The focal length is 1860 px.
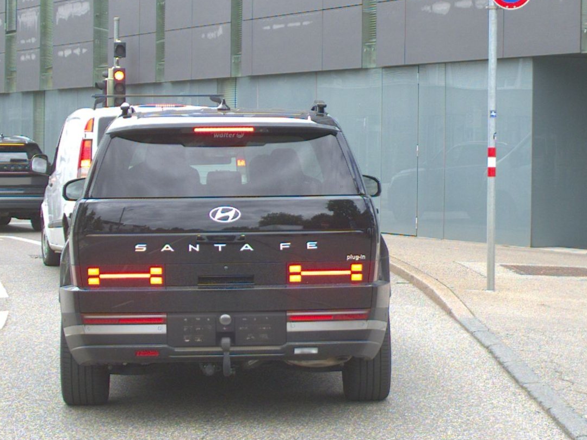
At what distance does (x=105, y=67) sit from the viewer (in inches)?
1730

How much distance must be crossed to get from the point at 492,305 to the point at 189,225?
7.16m

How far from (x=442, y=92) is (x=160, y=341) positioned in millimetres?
20405

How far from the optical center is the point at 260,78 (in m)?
36.2

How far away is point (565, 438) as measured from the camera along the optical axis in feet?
31.9

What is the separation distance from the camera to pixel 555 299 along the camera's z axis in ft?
56.2

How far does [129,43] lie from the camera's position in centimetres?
4105

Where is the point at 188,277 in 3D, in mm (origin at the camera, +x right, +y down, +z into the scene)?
(-548, 295, 9744)

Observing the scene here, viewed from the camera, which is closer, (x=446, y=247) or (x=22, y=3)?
(x=446, y=247)

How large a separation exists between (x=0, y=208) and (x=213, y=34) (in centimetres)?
795

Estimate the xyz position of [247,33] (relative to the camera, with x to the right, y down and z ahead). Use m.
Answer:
(-0.89, -3.61, 36.42)

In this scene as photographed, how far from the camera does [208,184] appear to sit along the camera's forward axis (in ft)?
38.5

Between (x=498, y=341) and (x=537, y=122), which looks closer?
(x=498, y=341)

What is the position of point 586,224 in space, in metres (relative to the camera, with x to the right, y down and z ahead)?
(4.30, 0.07, 27.35)

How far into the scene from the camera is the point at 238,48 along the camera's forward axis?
1451 inches

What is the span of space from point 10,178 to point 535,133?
9250mm

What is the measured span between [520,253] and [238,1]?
46.1 feet

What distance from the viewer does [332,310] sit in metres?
9.87

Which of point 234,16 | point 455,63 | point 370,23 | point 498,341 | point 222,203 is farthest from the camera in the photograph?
point 234,16

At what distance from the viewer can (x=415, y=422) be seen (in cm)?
1031

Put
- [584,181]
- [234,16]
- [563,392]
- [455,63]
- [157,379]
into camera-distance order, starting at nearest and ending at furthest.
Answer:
[157,379] → [563,392] → [584,181] → [455,63] → [234,16]

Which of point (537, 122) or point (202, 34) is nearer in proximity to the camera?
point (537, 122)

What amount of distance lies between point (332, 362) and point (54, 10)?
3848 centimetres
